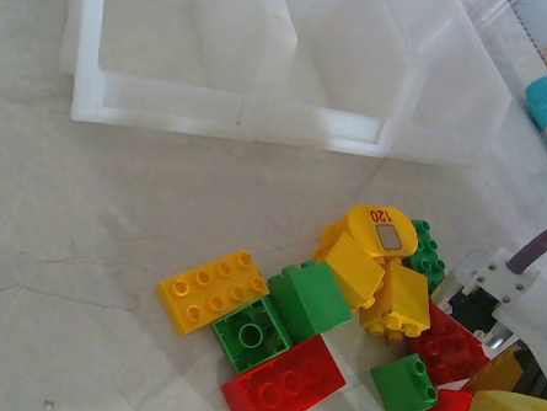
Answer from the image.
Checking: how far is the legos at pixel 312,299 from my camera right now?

27.9 cm

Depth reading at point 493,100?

44.6 cm

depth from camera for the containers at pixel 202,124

30.1 cm

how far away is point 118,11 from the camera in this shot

35.4 cm

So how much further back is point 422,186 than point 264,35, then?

14.7 cm

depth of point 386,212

35.4 cm

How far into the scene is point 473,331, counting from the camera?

25.4 cm

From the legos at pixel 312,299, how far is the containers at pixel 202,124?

12.6 cm

